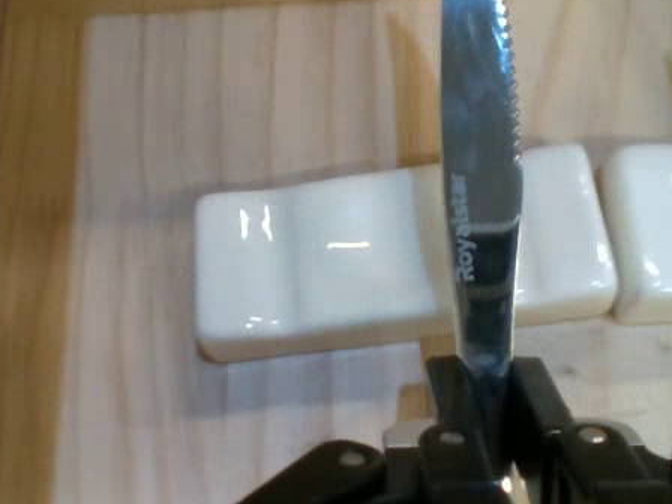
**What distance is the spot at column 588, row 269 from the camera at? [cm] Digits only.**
23.0

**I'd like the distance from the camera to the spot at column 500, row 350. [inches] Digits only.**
6.7

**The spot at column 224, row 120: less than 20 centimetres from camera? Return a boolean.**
false

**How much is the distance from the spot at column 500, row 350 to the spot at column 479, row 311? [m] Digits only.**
0.010

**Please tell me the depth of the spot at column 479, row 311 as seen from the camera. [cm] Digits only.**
16.7

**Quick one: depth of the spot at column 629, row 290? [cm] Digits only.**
23.1

